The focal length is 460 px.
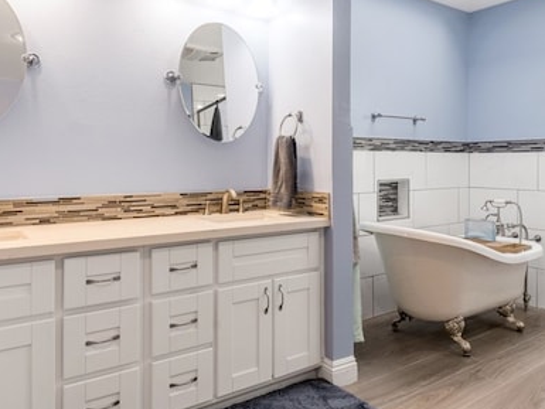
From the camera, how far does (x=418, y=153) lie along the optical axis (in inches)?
143

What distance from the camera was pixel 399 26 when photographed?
3.47 metres

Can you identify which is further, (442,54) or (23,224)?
(442,54)

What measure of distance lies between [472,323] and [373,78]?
1.91 m

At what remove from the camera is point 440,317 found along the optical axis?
2.85 m

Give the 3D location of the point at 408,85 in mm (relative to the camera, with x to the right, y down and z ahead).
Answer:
(1068, -934, 3551)

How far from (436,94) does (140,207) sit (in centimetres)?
260

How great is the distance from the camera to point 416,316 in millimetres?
2975

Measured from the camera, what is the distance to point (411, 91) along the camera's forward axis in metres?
3.57

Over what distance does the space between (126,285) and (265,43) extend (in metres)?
1.71

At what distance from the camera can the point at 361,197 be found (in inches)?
130

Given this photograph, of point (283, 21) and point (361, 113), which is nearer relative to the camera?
point (283, 21)

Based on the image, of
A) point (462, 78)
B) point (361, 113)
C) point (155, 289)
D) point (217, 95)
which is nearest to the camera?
point (155, 289)

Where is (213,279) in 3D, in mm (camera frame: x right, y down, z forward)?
(-260, 329, 2099)

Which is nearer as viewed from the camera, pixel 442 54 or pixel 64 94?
pixel 64 94

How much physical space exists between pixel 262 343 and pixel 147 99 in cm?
138

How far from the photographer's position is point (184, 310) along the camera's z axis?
2.04 meters

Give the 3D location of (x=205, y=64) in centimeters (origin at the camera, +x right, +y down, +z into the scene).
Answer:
(-38, -80, 262)

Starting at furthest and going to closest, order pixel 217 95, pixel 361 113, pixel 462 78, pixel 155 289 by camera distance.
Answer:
1. pixel 462 78
2. pixel 361 113
3. pixel 217 95
4. pixel 155 289

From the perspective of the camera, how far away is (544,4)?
342 centimetres

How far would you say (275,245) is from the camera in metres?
2.27

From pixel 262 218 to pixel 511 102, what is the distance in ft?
8.34

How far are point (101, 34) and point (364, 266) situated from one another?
2243 mm
